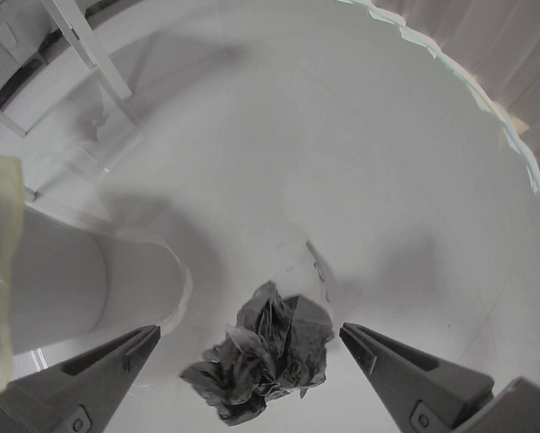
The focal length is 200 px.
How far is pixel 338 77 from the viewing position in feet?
1.23

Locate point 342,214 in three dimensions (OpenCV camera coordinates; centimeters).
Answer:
(10.2, -0.4, 27.3)

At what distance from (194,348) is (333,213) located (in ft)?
0.85

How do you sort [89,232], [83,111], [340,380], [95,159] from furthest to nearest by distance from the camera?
[83,111]
[95,159]
[89,232]
[340,380]

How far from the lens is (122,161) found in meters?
0.29

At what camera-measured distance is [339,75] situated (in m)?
0.38

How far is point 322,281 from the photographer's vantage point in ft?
0.80

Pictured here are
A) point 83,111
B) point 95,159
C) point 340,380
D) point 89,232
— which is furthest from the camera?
point 83,111

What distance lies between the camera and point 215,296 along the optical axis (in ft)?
0.75

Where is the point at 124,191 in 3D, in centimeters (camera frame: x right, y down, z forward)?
(-23.6, -4.5, 27.0)

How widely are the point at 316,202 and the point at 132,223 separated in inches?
10.84

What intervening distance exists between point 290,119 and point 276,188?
5.37 inches

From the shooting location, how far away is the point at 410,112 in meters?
0.36

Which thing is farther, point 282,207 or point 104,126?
point 104,126

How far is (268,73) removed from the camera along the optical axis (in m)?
0.36

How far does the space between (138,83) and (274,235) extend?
48.4cm

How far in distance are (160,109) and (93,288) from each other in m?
0.34

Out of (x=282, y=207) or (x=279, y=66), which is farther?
(x=279, y=66)

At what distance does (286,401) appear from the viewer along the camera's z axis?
190 millimetres

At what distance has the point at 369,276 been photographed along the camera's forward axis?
0.25 meters

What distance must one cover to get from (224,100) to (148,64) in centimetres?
30.4

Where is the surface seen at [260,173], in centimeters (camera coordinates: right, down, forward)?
(-1.4, -6.3, 28.7)

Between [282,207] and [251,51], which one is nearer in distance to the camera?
[282,207]
